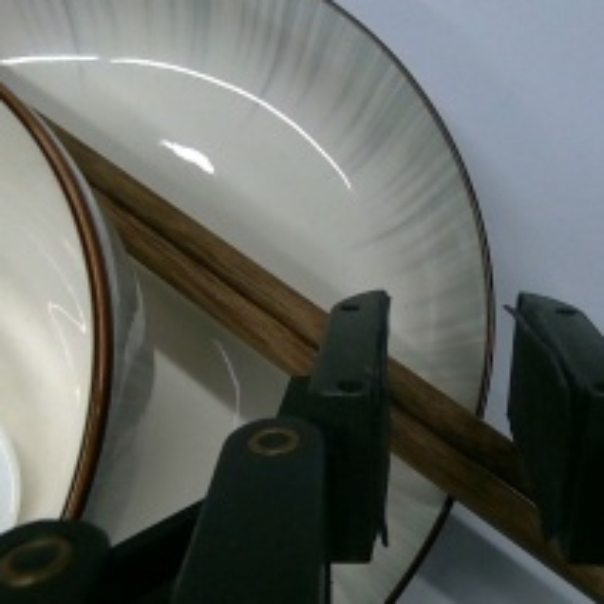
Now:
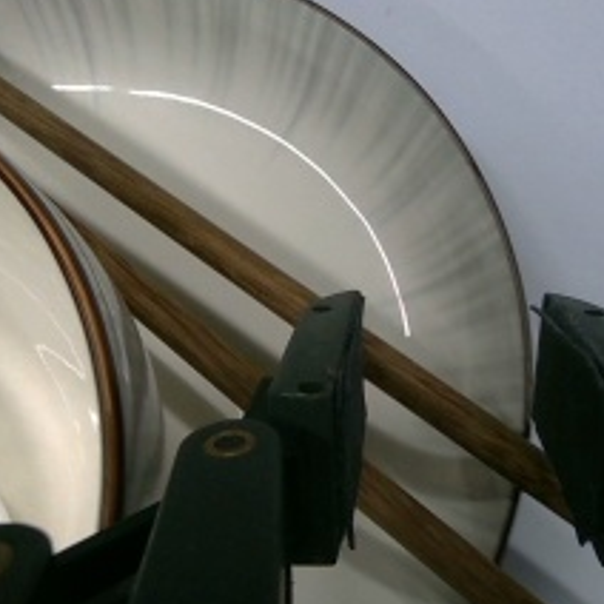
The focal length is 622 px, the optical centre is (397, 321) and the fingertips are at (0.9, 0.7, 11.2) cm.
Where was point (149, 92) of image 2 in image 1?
[131, 60]
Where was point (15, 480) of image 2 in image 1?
[16, 413]
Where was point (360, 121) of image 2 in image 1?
[327, 81]
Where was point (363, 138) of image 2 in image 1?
[331, 99]
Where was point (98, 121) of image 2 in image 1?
[82, 90]
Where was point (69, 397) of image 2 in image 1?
[68, 342]
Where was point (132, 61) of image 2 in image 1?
[114, 32]
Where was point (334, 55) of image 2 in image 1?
[299, 19]
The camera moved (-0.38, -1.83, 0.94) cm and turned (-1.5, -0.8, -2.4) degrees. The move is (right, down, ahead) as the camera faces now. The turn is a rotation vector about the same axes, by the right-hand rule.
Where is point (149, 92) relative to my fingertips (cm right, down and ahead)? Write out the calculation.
Same point in image 1: (131, 60)
Lens distortion: small
Corrected for the turn = (131, 60) rotated by (1.5, 0.8, 2.4) degrees = (150, 31)
Disparity in y = 31 - 92 = -61 px
Pixels from centre = 31 - 321 = -290 px
Depth = (focal length · move down - pixels from centre · move ahead) / disparity = (622 · (-1.83) - (-290) · 0.94) / (-61) = (-1138.26 - (-272.6)) / (-61) = -865.66 / (-61) = 14.2 cm
Right of the camera = (x - centre x) · depth / focal length = (149 - 397) · 14.2 / 622 = -5.7 cm
Down from the camera = (y - centre y) · depth / focal length = (92 - 321) · 14.2 / 622 = -5.2 cm
From the fingertips = (right, down, depth) - fingertips = (-5.7, -5.2, 14.2) - (0.9, 0.7, 11.2) = (-6.6, -5.9, 3.0) cm
Is that point where the fingertips would close? no
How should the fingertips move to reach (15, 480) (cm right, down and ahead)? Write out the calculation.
Same point in image 1: (16, 413)
Lens distortion: small
Corrected for the turn = (16, 413) rotated by (1.5, 0.8, 2.4) degrees = (26, 380)
Disparity in y = 380 - 480 = -100 px
Pixels from centre = 380 - 321 = 59 px
Depth = (focal length · move down - pixels from centre · move ahead) / disparity = (622 · (-1.83) - 59 · 0.94) / (-100) = (-1138.26 - 55.46) / (-100) = -1193.72 / (-100) = 11.9 cm
Right of the camera = (x - centre x) · depth / focal length = (15 - 397) · 11.9 / 622 = -7.3 cm
Down from the camera = (y - centre y) · depth / focal length = (480 - 321) · 11.9 / 622 = 3.0 cm
From the fingertips = (right, down, depth) - fingertips = (-7.3, 3.0, 11.9) - (0.9, 0.7, 11.2) = (-8.2, 2.3, 0.7) cm
Is that point where the fingertips would close? no
